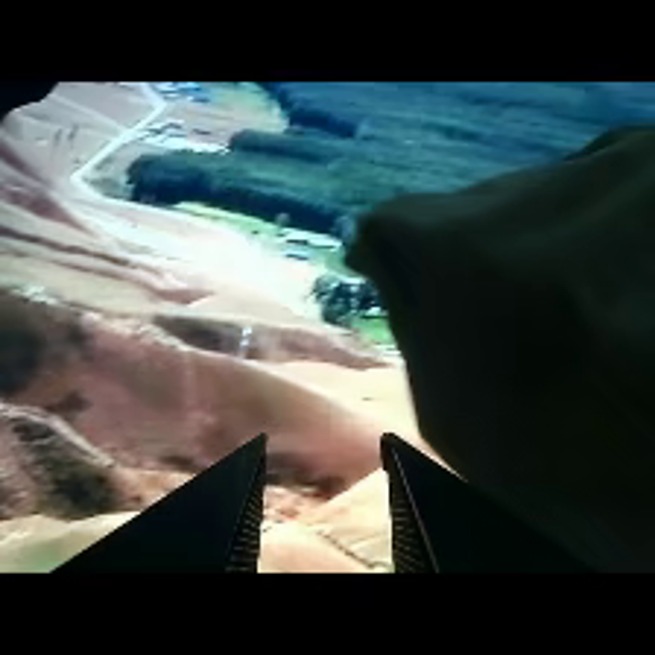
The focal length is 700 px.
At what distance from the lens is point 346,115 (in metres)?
0.39

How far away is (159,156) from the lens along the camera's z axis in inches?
15.32

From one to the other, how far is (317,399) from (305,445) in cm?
2.5

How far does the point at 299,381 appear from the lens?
36.6 cm

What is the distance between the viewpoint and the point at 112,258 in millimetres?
375

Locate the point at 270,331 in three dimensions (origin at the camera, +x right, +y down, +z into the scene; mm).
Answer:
(-19, -4, 370)

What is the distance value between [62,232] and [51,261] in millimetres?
17

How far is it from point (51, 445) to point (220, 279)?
122 millimetres

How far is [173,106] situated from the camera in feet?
1.30

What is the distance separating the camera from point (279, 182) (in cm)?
38.5

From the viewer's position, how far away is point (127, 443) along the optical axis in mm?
356

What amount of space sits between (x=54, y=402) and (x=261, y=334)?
0.11m

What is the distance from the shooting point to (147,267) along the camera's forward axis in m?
0.38

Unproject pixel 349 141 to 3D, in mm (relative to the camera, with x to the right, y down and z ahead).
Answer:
(24, -109, 389)

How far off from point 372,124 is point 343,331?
0.391 ft

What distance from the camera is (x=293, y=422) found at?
0.36m

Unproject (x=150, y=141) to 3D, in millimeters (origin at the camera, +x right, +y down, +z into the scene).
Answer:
(-87, -110, 391)

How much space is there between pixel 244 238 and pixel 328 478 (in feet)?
0.44
